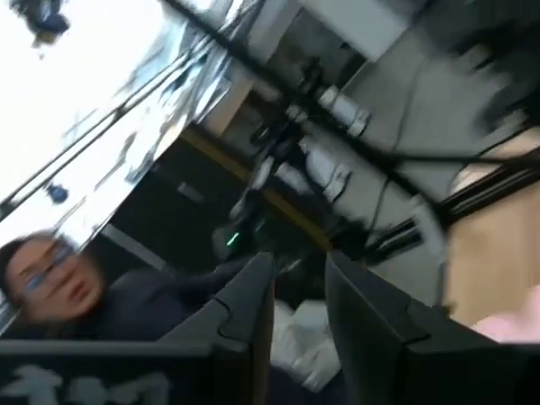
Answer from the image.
| depth to pixel (309,363) | 1.36 m |
| depth to pixel (44,177) | 2.42 m |
| depth to pixel (376,45) | 4.88 m |
| depth to pixel (212,153) | 2.58 m |
